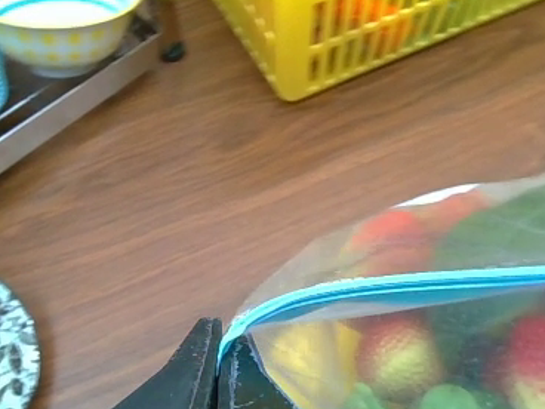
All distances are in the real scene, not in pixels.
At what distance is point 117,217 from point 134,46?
0.434 ft

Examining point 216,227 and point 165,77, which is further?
point 165,77

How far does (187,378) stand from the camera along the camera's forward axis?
0.103 meters

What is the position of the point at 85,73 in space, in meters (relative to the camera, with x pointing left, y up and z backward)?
(0.138, 0.096, -0.425)

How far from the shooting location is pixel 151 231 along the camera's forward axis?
1.329 feet

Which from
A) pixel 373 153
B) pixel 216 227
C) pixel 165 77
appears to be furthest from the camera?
pixel 165 77

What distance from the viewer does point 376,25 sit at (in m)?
0.411

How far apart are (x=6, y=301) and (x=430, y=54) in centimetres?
37.6

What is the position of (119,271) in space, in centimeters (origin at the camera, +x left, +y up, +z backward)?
(10.5, -4.6, -38.9)

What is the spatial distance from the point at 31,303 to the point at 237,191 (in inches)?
6.34

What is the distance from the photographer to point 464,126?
0.455 metres

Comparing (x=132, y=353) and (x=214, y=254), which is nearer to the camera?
(x=132, y=353)

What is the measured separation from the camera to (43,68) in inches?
15.88

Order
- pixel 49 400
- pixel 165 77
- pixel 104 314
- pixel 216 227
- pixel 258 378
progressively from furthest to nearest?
pixel 165 77, pixel 216 227, pixel 104 314, pixel 49 400, pixel 258 378

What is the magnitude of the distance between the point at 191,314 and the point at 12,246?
0.138 m

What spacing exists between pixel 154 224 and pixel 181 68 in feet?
0.474

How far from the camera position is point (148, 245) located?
400mm

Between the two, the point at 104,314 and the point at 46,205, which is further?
the point at 46,205

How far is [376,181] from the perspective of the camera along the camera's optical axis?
42.9 centimetres

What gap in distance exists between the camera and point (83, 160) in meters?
0.434

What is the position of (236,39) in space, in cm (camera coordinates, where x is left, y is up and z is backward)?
(3.1, 13.9, -49.7)

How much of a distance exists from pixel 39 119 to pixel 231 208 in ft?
0.475

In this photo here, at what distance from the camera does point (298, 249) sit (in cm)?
40.0
